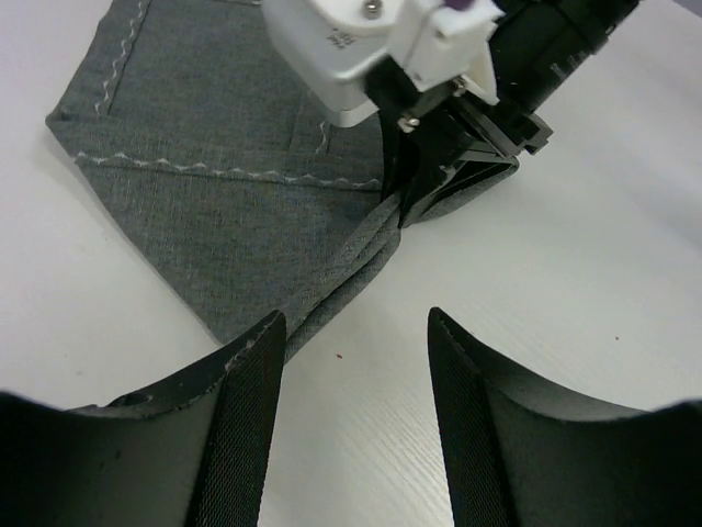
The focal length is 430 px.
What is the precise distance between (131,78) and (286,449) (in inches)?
11.04

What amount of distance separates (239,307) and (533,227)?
0.688 feet

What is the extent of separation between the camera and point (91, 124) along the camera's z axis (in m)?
0.280

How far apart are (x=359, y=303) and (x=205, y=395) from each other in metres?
0.183

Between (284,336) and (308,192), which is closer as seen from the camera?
(284,336)

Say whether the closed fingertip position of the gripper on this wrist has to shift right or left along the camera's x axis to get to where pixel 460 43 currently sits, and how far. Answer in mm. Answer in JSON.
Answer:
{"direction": "right", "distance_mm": 28}

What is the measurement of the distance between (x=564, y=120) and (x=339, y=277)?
26.0cm

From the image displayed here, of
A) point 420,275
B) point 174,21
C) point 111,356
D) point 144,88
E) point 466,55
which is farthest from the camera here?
point 174,21

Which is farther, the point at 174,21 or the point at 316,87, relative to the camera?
the point at 174,21

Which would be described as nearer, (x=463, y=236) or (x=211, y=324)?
(x=211, y=324)

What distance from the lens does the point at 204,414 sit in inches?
2.89

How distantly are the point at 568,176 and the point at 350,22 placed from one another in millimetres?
272

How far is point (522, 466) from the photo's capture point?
6.2 centimetres

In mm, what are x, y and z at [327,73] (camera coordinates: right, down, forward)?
(-9, -59, 131)

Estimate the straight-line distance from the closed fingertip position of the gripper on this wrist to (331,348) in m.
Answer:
0.100

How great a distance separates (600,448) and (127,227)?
26.9cm

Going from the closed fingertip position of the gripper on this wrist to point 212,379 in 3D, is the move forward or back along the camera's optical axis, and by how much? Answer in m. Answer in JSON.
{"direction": "back", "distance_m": 0.060}

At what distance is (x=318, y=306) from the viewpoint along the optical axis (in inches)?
9.59

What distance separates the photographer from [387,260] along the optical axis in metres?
0.268

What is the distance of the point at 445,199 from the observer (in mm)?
282

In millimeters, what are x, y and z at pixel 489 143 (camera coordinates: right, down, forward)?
(56, -51, 179)

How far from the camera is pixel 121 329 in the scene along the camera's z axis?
231 mm

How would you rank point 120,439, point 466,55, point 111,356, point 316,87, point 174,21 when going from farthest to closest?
point 174,21 → point 111,356 → point 316,87 → point 466,55 → point 120,439

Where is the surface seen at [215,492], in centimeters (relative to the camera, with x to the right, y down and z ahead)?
(-2.6, 4.2, 7.9)

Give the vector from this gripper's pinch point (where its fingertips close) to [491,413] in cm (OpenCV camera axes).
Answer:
(2.6, 0.8, -7.3)

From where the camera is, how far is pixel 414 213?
0.267 m

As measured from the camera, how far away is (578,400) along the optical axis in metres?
0.079
